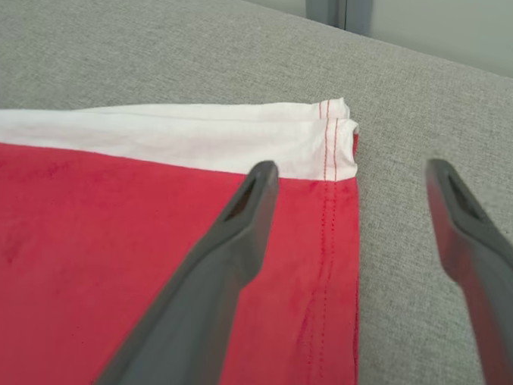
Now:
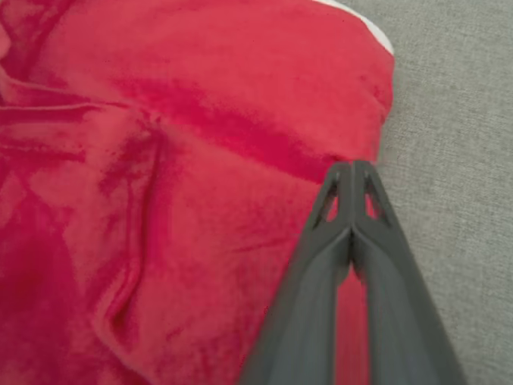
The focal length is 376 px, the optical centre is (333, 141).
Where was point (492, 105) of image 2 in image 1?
[411, 247]
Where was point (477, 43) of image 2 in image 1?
[407, 171]
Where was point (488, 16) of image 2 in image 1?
[425, 138]
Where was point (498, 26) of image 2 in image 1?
[433, 151]
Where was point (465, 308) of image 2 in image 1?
out of view
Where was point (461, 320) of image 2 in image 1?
out of view
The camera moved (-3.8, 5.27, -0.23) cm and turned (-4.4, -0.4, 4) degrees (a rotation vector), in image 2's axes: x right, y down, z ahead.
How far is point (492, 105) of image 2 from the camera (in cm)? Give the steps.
In image 1: (411, 247)
Lens distortion: small
With the camera's turn undone = (411, 247) rotated by (4.4, 0.4, -4) degrees = (418, 211)
Shift in y = 211 - 105 = 106 px
Pixels from centre = 211 - 141 = 70 px
Depth = (focal length · move down - pixels from centre · move ahead) / shift = (376 · 5.27 - 70 · (-0.23)) / 106 = (1981.52 - (-16.1)) / 106 = 1997.62 / 106 = 18.8 cm
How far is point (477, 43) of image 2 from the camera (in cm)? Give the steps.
In image 1: (407, 171)
Lens distortion: small
With the camera's turn undone = (407, 171) rotated by (4.4, 0.4, -4) degrees = (410, 137)
Shift in y = 137 - 43 = 94 px
Pixels from centre = 137 - 141 = -4 px
Depth = (focal length · move down - pixels from centre · move ahead) / shift = (376 · 5.27 - (-4) · (-0.23)) / 94 = (1981.52 - 0.92) / 94 = 1980.6 / 94 = 21.1 cm
